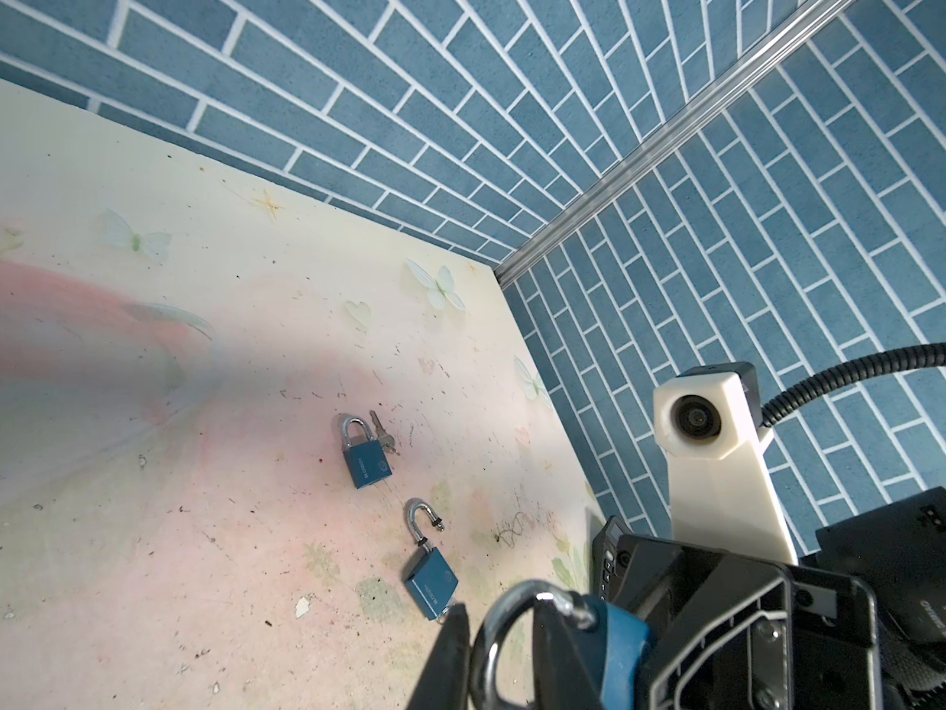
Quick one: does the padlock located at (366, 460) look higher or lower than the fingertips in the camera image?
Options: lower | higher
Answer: higher
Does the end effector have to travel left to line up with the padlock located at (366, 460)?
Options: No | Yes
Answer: Yes
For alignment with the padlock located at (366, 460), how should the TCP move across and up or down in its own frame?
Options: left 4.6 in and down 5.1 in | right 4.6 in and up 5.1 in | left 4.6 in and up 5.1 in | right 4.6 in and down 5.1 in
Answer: left 4.6 in and down 5.1 in
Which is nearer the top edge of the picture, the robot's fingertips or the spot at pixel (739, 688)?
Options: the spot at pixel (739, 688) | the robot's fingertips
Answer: the robot's fingertips
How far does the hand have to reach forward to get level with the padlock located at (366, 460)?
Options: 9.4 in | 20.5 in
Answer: 9.4 in
